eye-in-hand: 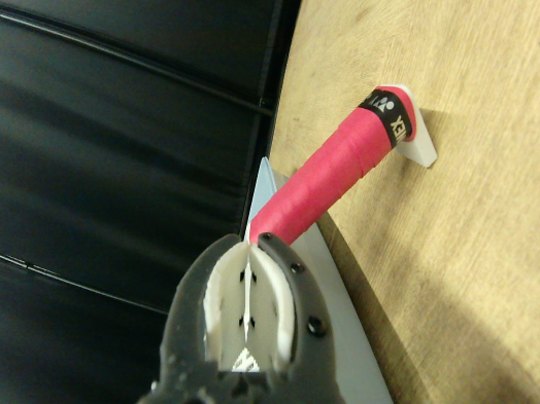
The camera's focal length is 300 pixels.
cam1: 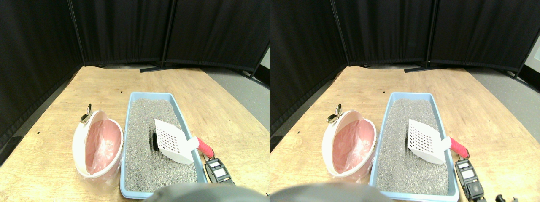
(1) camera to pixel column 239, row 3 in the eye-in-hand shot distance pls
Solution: 58.5 centimetres
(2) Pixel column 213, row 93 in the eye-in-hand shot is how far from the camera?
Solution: 64.8 centimetres
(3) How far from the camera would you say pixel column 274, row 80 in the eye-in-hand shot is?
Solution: 64.4 centimetres
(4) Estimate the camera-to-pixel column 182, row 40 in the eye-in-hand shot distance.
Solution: 61.3 centimetres
